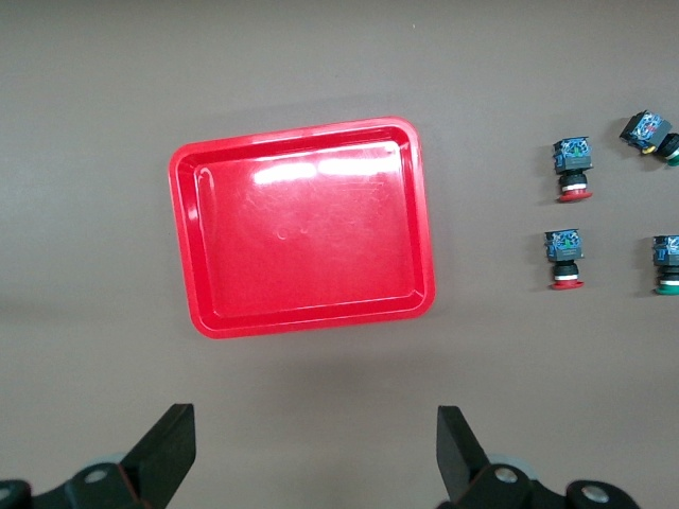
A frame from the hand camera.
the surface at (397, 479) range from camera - 59.6 centimetres
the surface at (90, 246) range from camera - 58.4 centimetres
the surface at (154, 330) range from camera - 59.2 centimetres
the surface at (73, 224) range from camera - 58.2 centimetres
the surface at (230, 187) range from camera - 56.8 centimetres
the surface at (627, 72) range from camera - 53.5 centimetres
